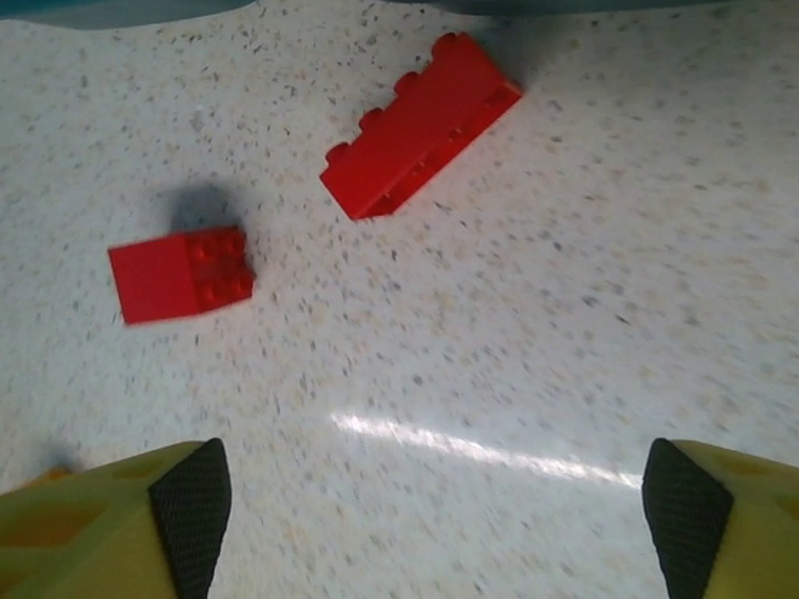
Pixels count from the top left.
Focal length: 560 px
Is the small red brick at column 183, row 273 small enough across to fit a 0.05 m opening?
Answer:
yes
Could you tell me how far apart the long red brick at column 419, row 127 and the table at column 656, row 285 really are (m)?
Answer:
Roughly 0.09 m.
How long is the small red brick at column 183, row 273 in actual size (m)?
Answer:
Roughly 0.05 m.
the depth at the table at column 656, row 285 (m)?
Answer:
I'd say 0.18 m.
